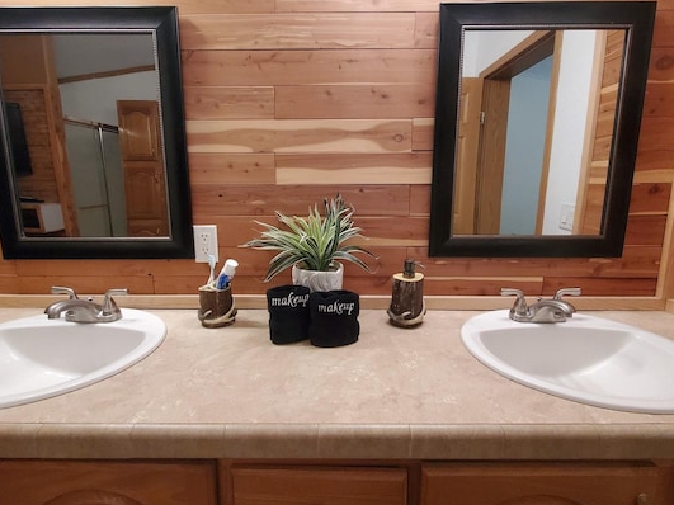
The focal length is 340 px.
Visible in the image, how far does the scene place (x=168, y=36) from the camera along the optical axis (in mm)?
929

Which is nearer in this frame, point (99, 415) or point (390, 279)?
point (99, 415)

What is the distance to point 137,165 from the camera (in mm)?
1002

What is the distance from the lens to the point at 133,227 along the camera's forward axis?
1049mm

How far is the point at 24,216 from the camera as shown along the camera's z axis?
1056 mm

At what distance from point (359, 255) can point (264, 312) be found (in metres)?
0.35

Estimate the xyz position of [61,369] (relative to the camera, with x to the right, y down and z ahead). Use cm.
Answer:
(-77, 32, 97)

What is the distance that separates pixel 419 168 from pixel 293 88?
1.45 ft

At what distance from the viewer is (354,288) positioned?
111cm

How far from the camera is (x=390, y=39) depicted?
3.08 feet

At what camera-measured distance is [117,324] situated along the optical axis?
97 cm

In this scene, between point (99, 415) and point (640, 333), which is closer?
point (99, 415)

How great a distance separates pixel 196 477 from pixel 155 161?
32.3 inches

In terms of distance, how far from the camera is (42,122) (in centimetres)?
99

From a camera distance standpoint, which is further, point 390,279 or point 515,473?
point 390,279

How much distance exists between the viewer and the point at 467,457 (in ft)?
2.00

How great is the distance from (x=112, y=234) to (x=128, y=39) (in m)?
0.57

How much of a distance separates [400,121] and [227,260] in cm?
66

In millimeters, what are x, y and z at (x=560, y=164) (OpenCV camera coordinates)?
(663, -265, 995)

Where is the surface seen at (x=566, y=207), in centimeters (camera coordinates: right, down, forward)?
(70, -14, 103)

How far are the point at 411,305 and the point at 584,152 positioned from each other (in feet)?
2.28
